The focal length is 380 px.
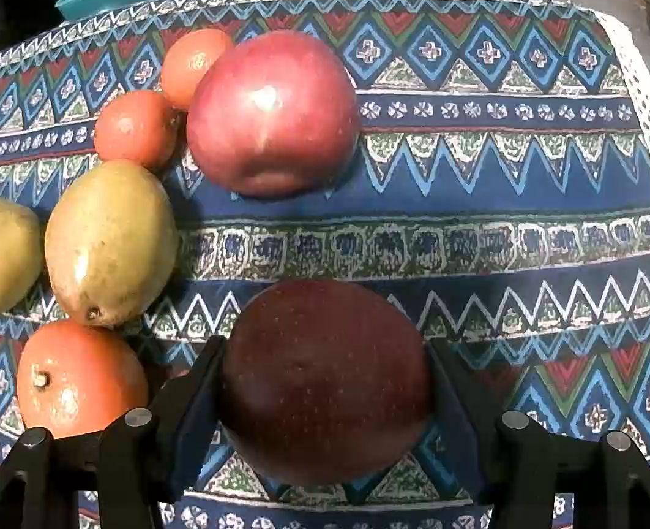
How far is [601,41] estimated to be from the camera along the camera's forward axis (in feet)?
0.542

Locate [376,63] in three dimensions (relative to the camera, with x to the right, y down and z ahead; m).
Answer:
(0.029, -0.115, 0.194)

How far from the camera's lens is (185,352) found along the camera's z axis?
16.5cm

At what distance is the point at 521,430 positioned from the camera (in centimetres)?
7.0

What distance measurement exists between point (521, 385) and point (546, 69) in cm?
18.1

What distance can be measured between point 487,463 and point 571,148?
177mm

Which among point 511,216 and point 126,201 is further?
point 511,216

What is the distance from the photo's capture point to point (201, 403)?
8.6cm

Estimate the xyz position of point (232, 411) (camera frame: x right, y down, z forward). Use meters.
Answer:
(-0.024, 0.039, 0.092)

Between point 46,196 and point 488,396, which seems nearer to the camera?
point 488,396

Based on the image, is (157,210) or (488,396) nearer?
(488,396)

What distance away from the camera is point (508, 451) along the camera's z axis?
2.62 inches

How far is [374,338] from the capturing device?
0.090 meters

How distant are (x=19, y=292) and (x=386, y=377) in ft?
0.625

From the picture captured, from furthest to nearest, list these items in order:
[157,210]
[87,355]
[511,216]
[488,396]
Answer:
1. [511,216]
2. [157,210]
3. [87,355]
4. [488,396]

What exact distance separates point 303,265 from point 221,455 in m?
0.094

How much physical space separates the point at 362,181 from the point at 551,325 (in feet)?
0.374

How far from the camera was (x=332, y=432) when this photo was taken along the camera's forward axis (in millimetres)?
82

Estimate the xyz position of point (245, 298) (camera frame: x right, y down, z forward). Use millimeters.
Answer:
(-36, 16, 169)

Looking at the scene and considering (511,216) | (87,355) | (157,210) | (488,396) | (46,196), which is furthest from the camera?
(46,196)

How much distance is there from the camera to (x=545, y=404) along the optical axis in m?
0.139

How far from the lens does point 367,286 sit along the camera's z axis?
0.548ft

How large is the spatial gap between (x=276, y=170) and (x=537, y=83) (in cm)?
16.4
